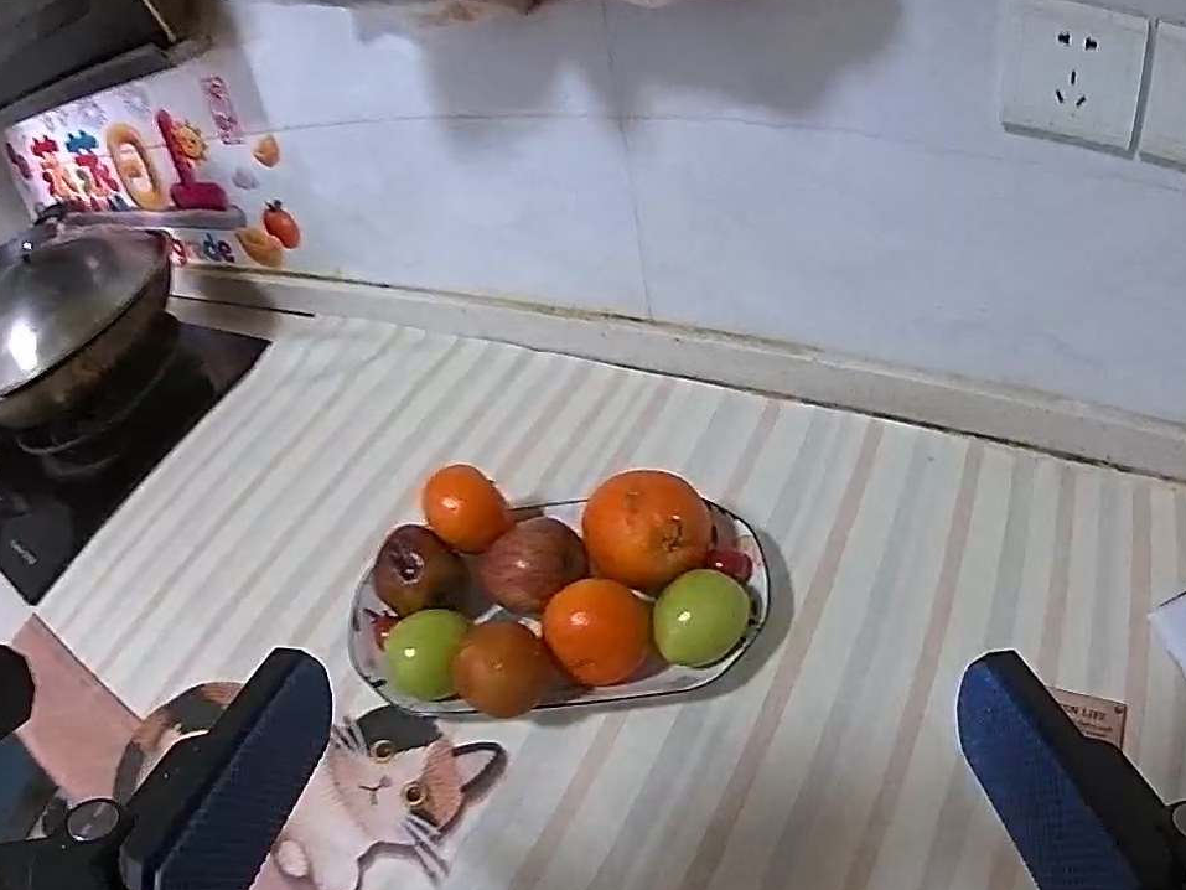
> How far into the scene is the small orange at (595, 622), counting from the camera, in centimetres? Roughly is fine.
41 centimetres.
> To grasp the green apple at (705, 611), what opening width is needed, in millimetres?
54 millimetres.
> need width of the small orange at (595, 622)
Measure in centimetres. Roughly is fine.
6 centimetres.
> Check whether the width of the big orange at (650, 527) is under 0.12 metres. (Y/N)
Y.
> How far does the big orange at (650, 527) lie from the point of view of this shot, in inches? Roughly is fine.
17 inches.
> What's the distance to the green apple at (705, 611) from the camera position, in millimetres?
417 millimetres.
